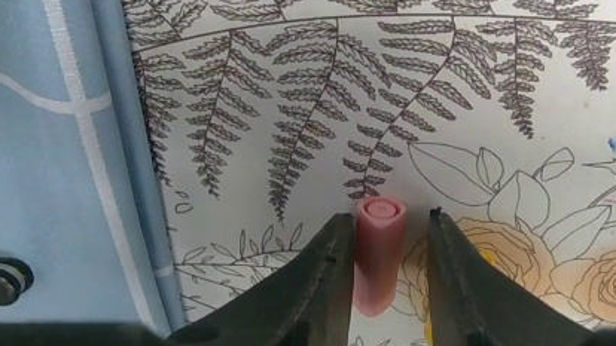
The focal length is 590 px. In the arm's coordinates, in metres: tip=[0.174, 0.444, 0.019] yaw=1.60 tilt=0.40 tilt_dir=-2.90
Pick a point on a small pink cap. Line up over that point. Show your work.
Small pink cap: pixel (381, 217)
Where the gripper would land: (390, 228)
Offset right in the picture: about -0.002 m
Offset up in the picture: about 0.006 m
Picture right, in the arm's axes = (cos(yaw), sin(yaw)) = (cos(1.60), sin(1.60)) = (-0.029, 1.000)
Picture up, in the arm's axes = (-sin(yaw), cos(yaw)) = (-1.000, -0.029)
Move = offset right * picture right + offset up * picture up = -0.002 * (-0.029, 1.000) + 0.006 * (-1.000, -0.029) = (-0.006, -0.002) m
Goal = tip + move = (0.174, 0.444) + (-0.006, -0.002) = (0.168, 0.442) m
Length of the move = sqrt((-0.006)^2 + (-0.002)^2) = 0.006 m
Lined up before moving (within 0.02 m)? 0.006 < 0.02, so yes
